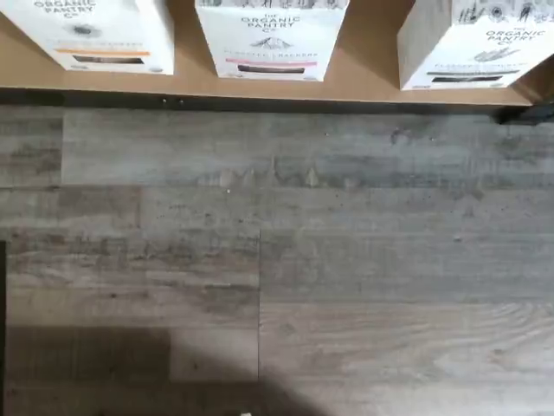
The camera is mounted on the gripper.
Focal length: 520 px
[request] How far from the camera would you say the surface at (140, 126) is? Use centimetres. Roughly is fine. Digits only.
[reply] 66
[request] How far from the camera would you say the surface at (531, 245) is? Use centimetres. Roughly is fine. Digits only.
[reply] 66
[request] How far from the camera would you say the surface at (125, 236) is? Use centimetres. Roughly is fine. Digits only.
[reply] 65
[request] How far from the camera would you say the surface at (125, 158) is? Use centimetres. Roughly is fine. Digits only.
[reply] 65
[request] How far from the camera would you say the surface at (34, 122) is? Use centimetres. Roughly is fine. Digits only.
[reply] 65
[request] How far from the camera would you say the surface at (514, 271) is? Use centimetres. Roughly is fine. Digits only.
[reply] 66
